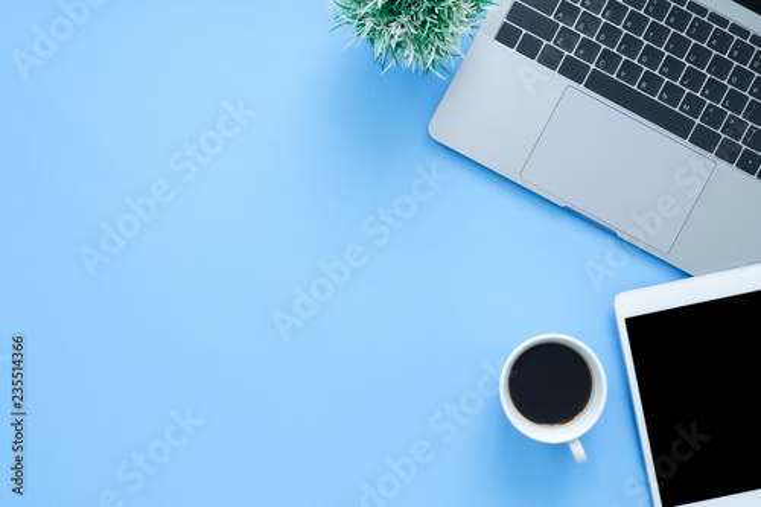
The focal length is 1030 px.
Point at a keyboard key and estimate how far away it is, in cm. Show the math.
Pixel: (640, 104)
Edges: (588, 78), (690, 130)
Size in the image = √((690 − 588)² + (130 − 78)²) = 114 px
True size ≈ 9.1 cm
Depth = focal length × true size / size in the image = 1030 × 9.1 / 114 = 82.2 cm
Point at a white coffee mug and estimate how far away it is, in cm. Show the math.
Pixel: (579, 419)
Edges: (544, 335), (577, 462)
Size in the image = √((577 − 544)² + (462 − 335)²) = 131 px
True size ≈ 10.3 cm
Depth = focal length × true size / size in the image = 1030 × 10.3 / 131 = 81.0 cm
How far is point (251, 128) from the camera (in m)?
0.849
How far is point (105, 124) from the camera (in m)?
0.854
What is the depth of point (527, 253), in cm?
84.6
